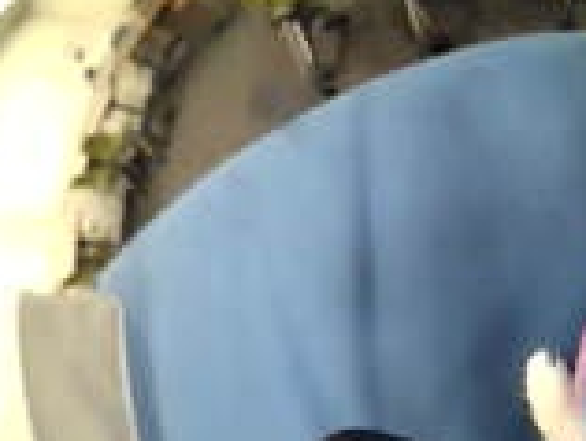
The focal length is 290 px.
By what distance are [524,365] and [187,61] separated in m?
3.304

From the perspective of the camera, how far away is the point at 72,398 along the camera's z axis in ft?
0.924

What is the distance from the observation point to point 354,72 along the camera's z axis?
112.9 cm

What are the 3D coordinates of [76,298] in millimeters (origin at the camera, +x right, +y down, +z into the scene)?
(-296, 88, 328)

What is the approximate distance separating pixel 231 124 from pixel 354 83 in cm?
81.8

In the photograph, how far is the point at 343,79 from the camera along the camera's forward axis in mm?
1161

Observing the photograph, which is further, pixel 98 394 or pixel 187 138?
pixel 187 138

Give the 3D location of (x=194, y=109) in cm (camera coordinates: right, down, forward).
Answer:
(-74.4, -86.7, 214.5)

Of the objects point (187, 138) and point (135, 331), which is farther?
point (187, 138)

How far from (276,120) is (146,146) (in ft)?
4.842

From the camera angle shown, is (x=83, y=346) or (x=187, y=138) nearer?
(x=83, y=346)

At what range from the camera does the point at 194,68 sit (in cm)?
246.3

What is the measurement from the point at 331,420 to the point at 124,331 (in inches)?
14.22

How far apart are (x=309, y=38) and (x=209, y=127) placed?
940mm

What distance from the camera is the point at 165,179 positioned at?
7.148 feet

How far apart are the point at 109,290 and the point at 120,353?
13.6 centimetres

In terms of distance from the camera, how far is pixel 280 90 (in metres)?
1.450

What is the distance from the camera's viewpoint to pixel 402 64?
97.2 centimetres

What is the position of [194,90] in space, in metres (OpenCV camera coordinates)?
(-0.799, -1.082, 2.272)

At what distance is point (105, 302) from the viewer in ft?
1.153

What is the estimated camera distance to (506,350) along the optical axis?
73 mm
